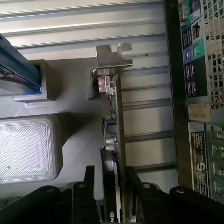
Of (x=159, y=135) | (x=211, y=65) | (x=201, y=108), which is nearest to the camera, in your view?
(x=211, y=65)

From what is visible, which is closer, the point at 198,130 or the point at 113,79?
the point at 113,79

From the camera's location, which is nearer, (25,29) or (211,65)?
(211,65)

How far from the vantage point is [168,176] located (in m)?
0.234

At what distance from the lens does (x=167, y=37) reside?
0.216 meters

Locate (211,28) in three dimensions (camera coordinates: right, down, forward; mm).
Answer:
(85, -72, 168)

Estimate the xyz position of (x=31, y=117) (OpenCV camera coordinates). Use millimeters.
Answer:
(-35, 2, 78)

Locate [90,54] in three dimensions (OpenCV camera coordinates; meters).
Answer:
(-0.026, -0.069, 0.223)

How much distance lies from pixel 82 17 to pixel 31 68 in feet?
0.367

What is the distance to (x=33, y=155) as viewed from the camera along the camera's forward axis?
76mm

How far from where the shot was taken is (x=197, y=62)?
0.628ft

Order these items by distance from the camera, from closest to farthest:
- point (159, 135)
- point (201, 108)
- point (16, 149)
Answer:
point (16, 149), point (201, 108), point (159, 135)

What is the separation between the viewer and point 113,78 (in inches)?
5.57

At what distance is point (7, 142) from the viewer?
0.074m

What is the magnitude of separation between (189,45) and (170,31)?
28mm

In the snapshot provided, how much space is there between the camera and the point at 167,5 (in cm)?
21.4

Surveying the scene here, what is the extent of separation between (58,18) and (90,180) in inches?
7.61

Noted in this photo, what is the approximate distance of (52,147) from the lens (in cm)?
7.8

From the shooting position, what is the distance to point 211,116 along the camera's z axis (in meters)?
0.178

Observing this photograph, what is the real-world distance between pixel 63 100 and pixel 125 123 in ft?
0.257

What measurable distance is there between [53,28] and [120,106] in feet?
0.468

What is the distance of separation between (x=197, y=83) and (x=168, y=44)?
5.5 centimetres

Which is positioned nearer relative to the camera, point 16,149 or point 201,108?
point 16,149
